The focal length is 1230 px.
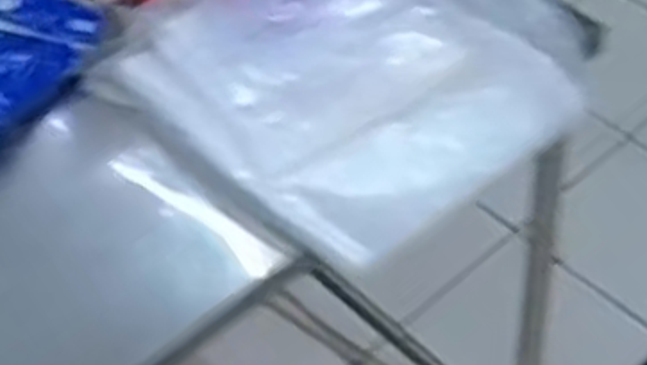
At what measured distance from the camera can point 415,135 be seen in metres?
1.03

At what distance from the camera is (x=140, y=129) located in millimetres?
1065

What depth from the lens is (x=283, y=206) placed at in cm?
97.4

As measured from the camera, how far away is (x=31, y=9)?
112.5 centimetres

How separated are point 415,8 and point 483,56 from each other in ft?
0.25

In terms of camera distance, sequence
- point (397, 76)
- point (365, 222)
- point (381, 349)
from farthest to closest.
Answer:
point (381, 349), point (397, 76), point (365, 222)

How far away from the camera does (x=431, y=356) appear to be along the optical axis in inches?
71.16

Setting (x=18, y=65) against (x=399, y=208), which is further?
(x=18, y=65)

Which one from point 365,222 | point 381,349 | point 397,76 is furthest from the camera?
point 381,349

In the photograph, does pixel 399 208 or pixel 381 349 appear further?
pixel 381 349

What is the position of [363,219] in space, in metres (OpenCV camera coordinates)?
(0.031, 0.028, 0.958)

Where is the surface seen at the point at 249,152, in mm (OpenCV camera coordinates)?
(-61, -24, 1006)

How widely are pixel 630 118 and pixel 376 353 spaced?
70.3 centimetres

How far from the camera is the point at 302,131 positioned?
1.02 meters

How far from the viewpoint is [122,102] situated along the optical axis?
1057mm

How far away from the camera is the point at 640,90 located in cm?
225.2

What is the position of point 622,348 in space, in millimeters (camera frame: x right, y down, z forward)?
(444, 245, 1853)

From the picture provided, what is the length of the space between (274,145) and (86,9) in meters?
0.24

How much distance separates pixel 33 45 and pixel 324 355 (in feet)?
2.96

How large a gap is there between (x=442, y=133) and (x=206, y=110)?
0.653 ft

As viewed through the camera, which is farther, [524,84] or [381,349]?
[381,349]

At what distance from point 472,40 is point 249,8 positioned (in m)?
0.20

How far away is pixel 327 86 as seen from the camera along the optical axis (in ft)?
3.43
